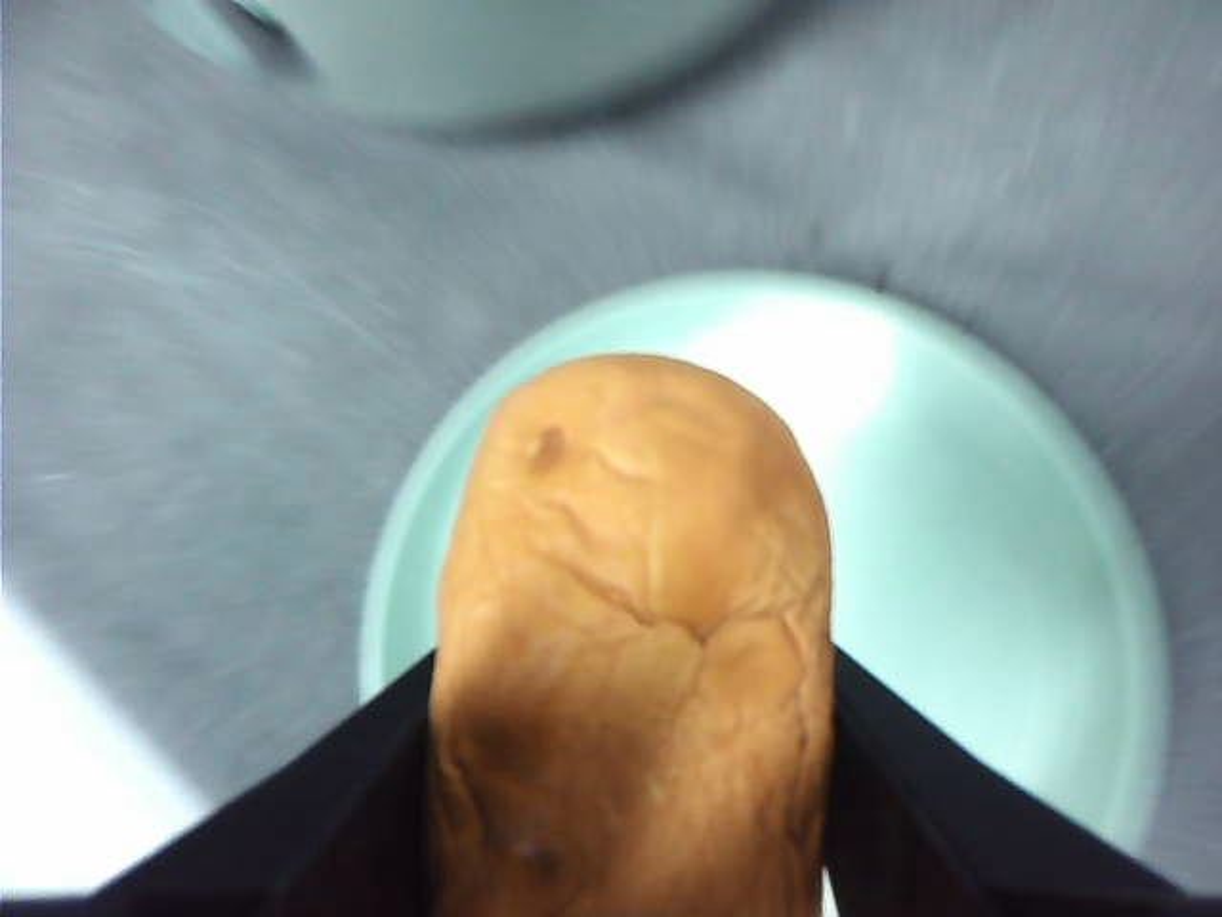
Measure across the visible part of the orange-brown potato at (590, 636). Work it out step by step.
Real size ≈ 4.6 cm
Endpoints: (440, 636), (827, 636)
Size in pixels = 827 − 440 = 387 px
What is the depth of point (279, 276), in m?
0.291
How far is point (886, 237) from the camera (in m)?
0.256
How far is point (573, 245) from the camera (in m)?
0.273
